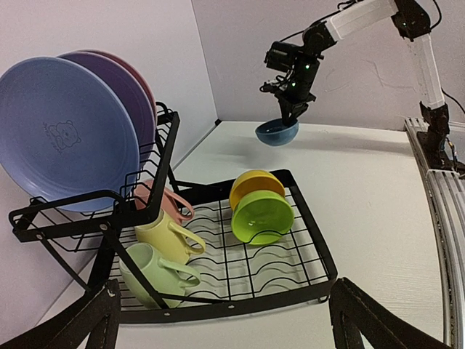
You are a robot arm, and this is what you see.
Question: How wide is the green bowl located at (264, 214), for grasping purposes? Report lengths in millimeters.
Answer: The green bowl located at (264, 214) is approximately 106 mm in width.

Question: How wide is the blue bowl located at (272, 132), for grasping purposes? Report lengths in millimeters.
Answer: The blue bowl located at (272, 132) is approximately 105 mm in width.

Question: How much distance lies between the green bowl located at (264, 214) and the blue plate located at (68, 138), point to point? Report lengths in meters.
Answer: distance from the green bowl located at (264, 214) to the blue plate located at (68, 138) is roughly 0.330 m

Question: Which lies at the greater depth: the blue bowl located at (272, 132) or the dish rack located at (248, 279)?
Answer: Of the blue bowl located at (272, 132) and the dish rack located at (248, 279), the more remote from the camera is the blue bowl.

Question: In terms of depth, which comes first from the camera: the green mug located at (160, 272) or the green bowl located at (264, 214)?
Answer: Between the green mug located at (160, 272) and the green bowl located at (264, 214), the one more in the foreground is the green mug.

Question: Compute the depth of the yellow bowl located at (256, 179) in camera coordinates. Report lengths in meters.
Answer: From the viewpoint of this photo, the yellow bowl located at (256, 179) is 0.459 m away.

